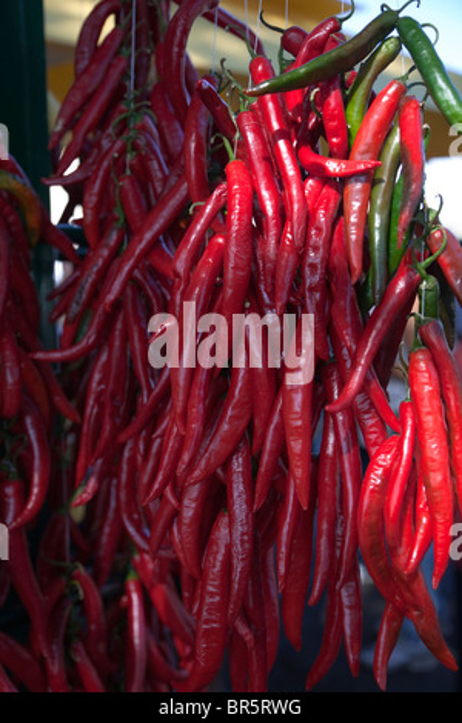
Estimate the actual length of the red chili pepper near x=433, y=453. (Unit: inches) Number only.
5.3
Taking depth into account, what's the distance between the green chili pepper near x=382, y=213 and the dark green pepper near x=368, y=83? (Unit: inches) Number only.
3.2
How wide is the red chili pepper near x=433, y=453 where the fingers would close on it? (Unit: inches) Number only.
0.6
